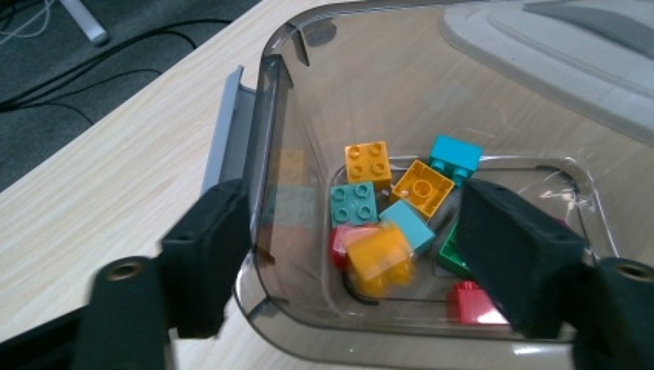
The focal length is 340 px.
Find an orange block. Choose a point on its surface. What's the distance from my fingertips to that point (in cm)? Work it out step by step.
Where the fingertips would meet: pixel (355, 207), depth ≈ 11.4 cm
Orange block: pixel (423, 188), depth ≈ 23.7 cm
Ahead = object depth − fingertip depth = 23.7 − 11.4 = 12.3 cm
Right of the fingertips ≈ 5.9 cm
Down from the fingertips ≈ -0.5 cm
Straight-line distance = √(ahead² + right² + down²) = √(12.3² + 5.9² + (-0.5)²) = 13.7 cm
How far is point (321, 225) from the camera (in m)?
0.242
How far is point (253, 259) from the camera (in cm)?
11.7
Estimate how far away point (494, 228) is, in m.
0.081
